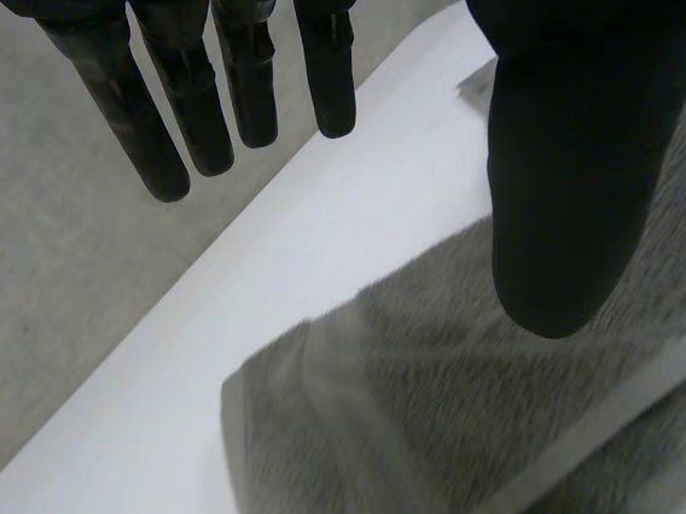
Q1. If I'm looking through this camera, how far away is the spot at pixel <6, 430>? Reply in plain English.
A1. About 573 millimetres from the camera.

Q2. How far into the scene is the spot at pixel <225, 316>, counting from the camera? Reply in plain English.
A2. Estimated at 488 millimetres.

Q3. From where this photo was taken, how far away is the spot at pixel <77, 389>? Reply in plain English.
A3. Approximately 615 millimetres.

